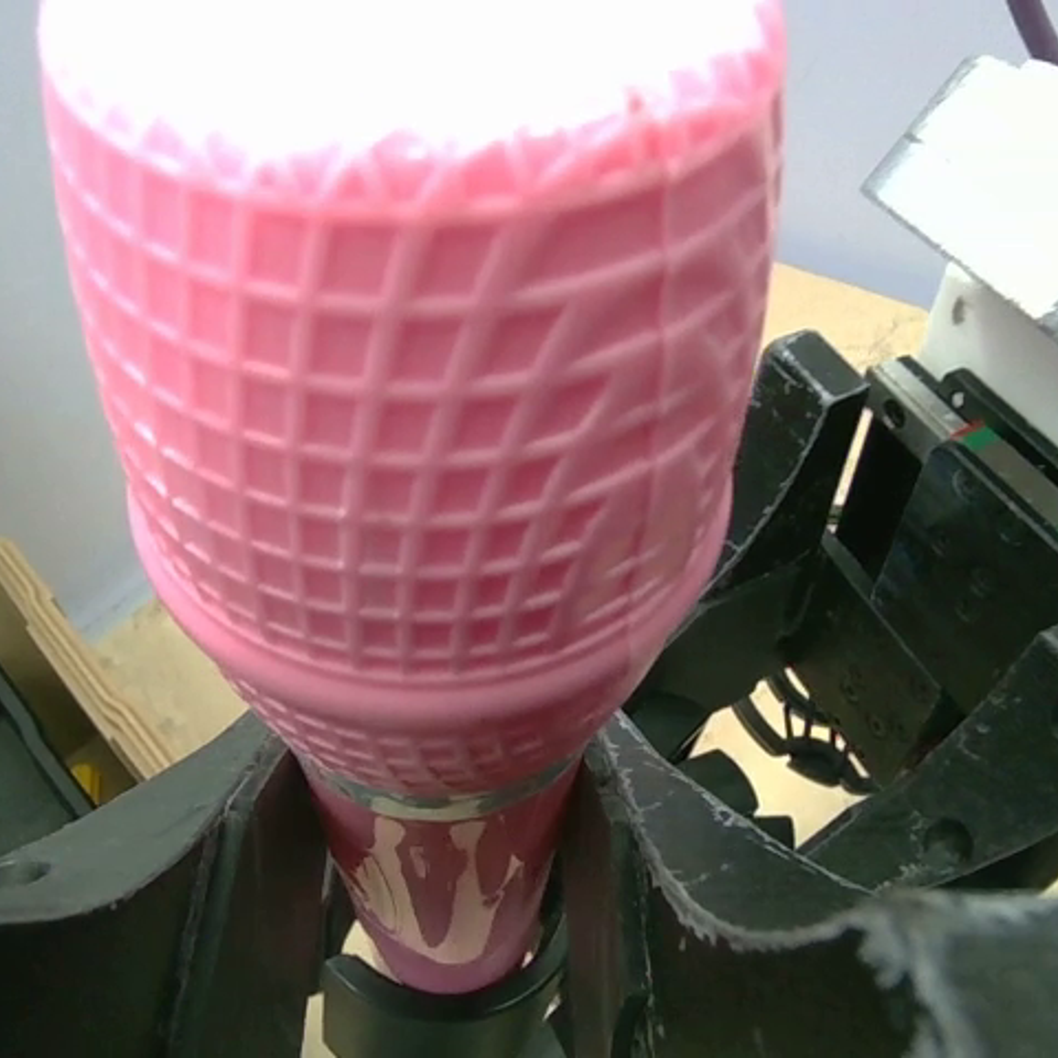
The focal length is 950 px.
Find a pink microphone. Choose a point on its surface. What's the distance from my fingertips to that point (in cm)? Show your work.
Where the fingertips would meet: pixel (450, 693), depth ≈ 14.8 cm
Pink microphone: pixel (419, 203), depth ≈ 4.9 cm
Ahead = object depth - fingertip depth = 4.9 - 14.8 = -9.9 cm
Right of the fingertips ≈ 0.4 cm
Down from the fingertips ≈ -4.1 cm
Distance = sqrt(ahead^2 + right^2 + down^2) = sqrt((-9.9)^2 + 0.4^2 + (-4.1)^2) = 10.7 cm
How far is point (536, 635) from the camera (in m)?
0.070
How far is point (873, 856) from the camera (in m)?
0.162
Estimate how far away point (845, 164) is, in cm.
78.7
